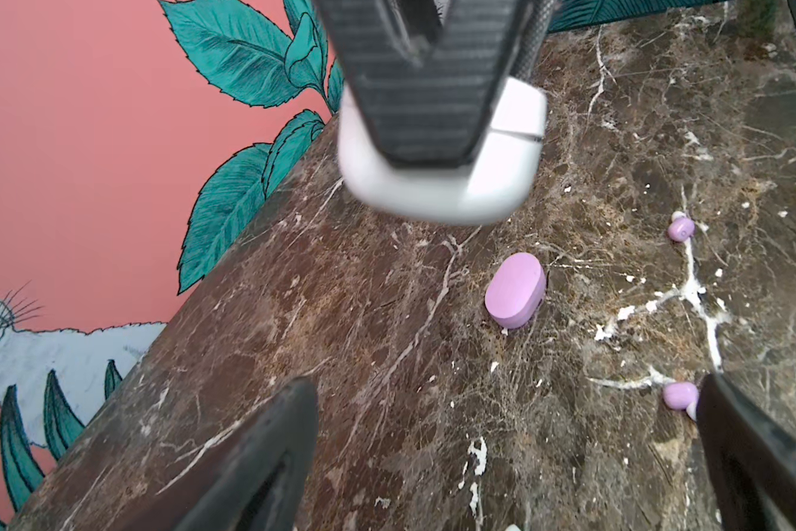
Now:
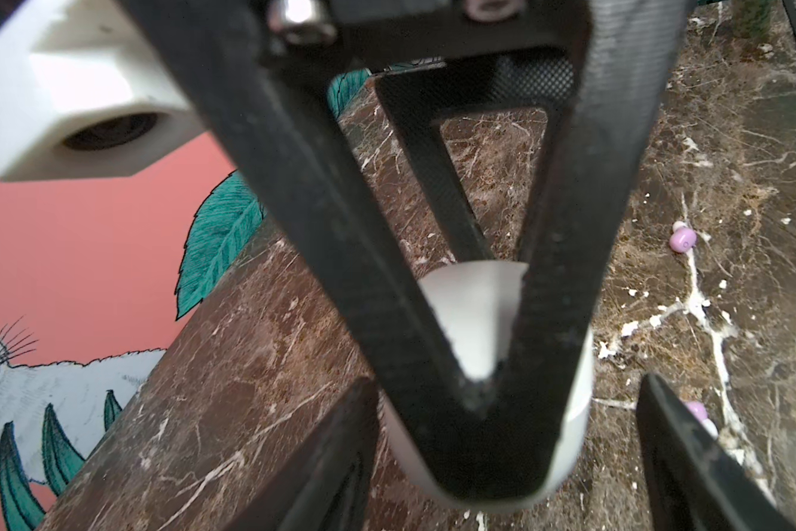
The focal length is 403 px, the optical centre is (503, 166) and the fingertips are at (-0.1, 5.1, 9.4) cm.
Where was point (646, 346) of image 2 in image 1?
[642, 330]
